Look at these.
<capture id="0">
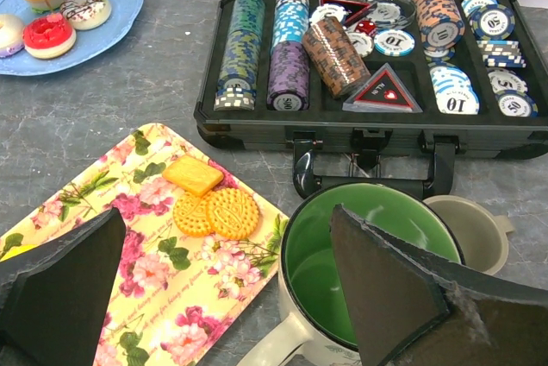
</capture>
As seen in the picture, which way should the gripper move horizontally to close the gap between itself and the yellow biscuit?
Left
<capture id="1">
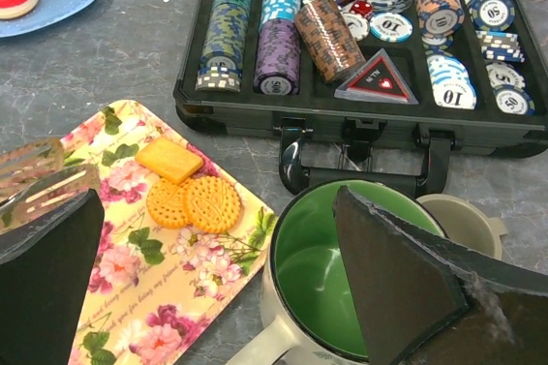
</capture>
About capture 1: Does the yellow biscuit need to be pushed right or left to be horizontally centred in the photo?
Right
